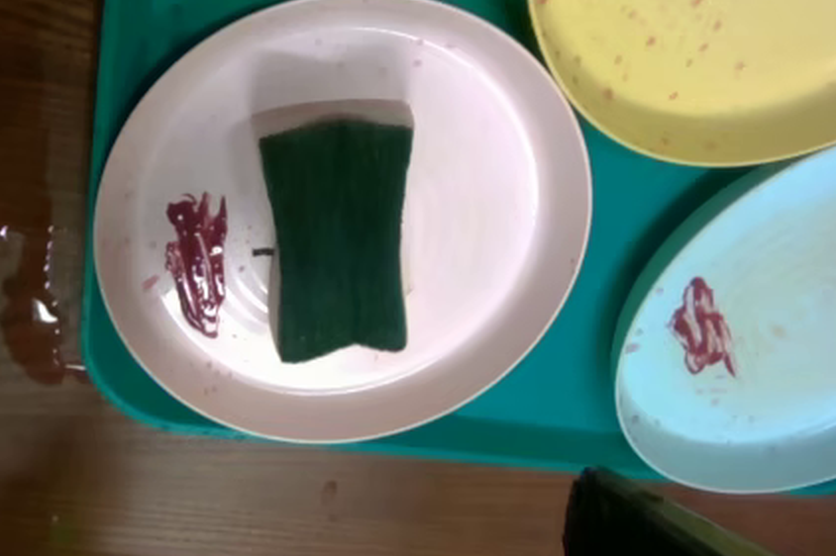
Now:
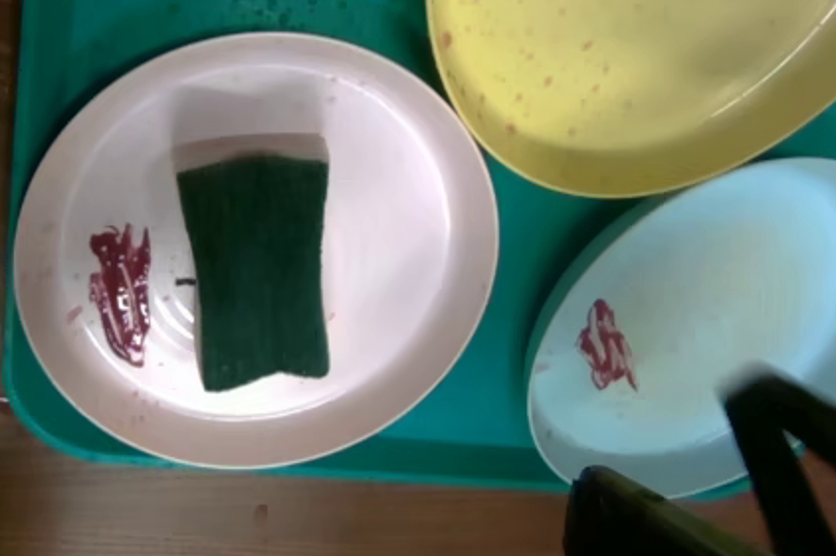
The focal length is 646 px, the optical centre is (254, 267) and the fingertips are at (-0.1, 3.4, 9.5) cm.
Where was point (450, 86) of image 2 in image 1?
[545, 46]
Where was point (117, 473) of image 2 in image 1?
[189, 444]
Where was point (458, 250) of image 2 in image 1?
[546, 222]
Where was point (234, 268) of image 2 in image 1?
[314, 236]
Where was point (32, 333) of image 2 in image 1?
[110, 300]
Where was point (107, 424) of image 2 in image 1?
[181, 394]
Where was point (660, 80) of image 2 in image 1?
[780, 37]
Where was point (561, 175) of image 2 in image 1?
[662, 141]
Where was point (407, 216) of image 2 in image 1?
[492, 186]
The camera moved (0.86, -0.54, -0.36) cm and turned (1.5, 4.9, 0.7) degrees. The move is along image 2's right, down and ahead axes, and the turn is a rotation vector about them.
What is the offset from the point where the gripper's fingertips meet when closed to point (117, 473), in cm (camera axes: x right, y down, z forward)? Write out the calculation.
Same point in image 1: (189, 444)
Lens distortion: small
With the camera's turn undone = (189, 444) rotated by (-1.5, -4.9, -0.7) degrees = (134, 466)
Shift in x = 134 - 117 = 17 px
Pixels from centre = 134 - 254 = -120 px
Depth = (focal length · move right - pixels from centre · move ahead) / shift = (646 · 0.86 - (-120) · (-0.36)) / 17 = (555.56 - 43.2) / 17 = 512.36 / 17 = 30.1 cm
Right of the camera = (x - centre x) · depth / focal length = (117 - 254) · 30.1 / 646 = -6.4 cm
Down from the camera = (y - centre y) · depth / focal length = (473 - 267) · 30.1 / 646 = 9.6 cm
Offset = (right, down, depth) - fingertips = (-6.4, 9.6, 30.1) - (-0.1, 3.4, 9.5) = (-6.3, 6.2, 20.6) cm
Is that point where the fingertips would close? no
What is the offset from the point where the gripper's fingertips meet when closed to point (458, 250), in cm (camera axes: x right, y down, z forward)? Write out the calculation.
Same point in image 1: (546, 222)
Lens distortion: small
With the camera's turn undone = (546, 222) rotated by (-1.5, -4.9, -0.7) degrees = (481, 237)
Shift in x = 481 - 458 = 23 px
Pixels from centre = 481 - 254 = 227 px
Depth = (focal length · move right - pixels from centre · move ahead) / shift = (646 · 0.86 - 227 · (-0.36)) / 23 = (555.56 - (-81.72)) / 23 = 637.28 / 23 = 27.7 cm
Right of the camera = (x - centre x) · depth / focal length = (458 - 254) · 27.7 / 646 = 8.7 cm
Down from the camera = (y - centre y) · depth / focal length = (250 - 267) · 27.7 / 646 = -0.7 cm
Offset = (right, down, depth) - fingertips = (8.7, -0.7, 27.7) - (-0.1, 3.4, 9.5) = (8.8, -4.1, 18.2) cm
Is that point where the fingertips would close? no
